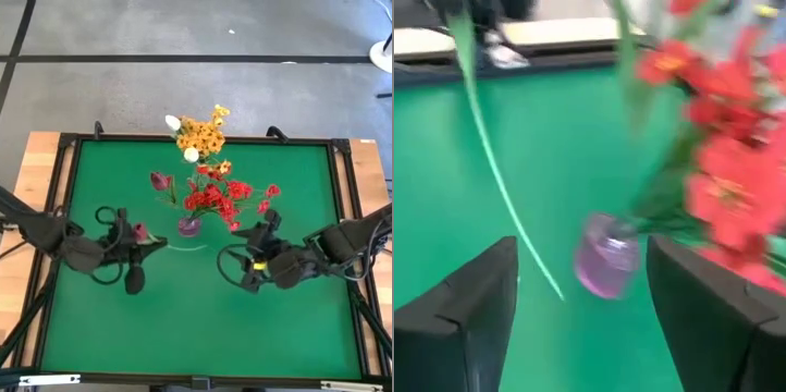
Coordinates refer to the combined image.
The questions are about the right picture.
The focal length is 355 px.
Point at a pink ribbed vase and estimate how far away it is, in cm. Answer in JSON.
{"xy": [605, 258], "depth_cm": 33.1}
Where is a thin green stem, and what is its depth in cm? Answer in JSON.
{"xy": [494, 163], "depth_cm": 47.7}
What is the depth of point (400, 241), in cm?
38.8
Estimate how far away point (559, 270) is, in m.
0.385
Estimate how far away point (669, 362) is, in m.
0.338
